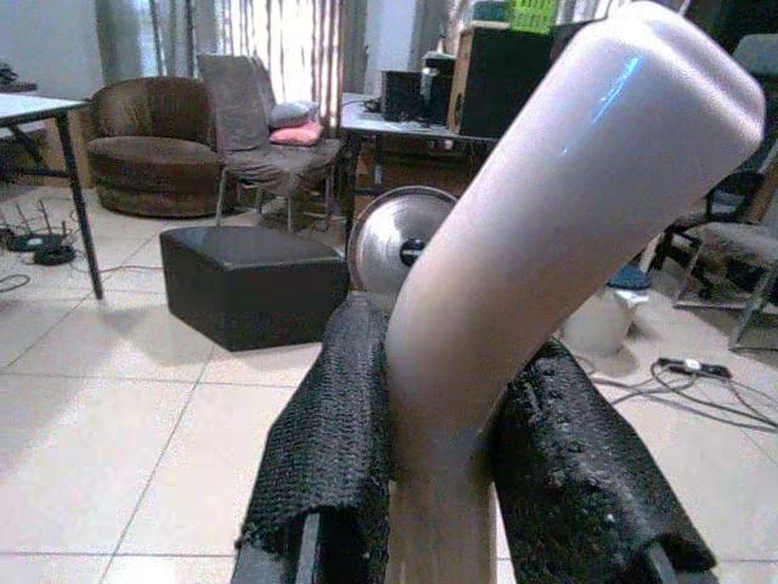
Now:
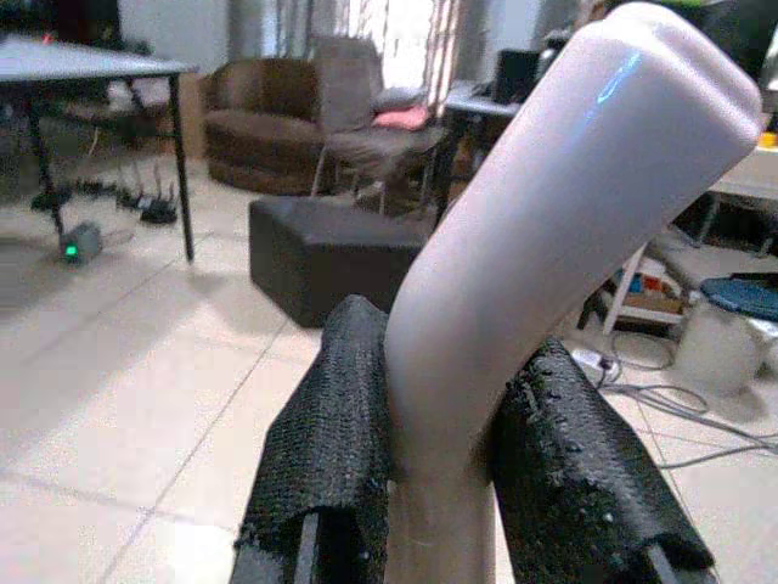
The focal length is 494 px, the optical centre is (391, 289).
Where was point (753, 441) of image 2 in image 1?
[630, 390]
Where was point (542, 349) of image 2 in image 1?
on the gripper
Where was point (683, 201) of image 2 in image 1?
on the gripper
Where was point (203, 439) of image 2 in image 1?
[151, 474]
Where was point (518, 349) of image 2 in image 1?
on the gripper
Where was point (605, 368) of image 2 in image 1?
hidden
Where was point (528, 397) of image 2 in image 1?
on the gripper
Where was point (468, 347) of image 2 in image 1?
moved
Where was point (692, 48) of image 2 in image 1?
on the gripper
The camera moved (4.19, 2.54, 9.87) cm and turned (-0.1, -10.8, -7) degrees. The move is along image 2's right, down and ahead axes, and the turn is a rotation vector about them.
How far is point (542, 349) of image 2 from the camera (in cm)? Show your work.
Same point in image 1: it moves with the camera, so can't triangulate
Depth ~ 7.6 cm
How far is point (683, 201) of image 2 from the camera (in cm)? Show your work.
Same point in image 1: it moves with the camera, so can't triangulate
Depth ~ 6.5 cm
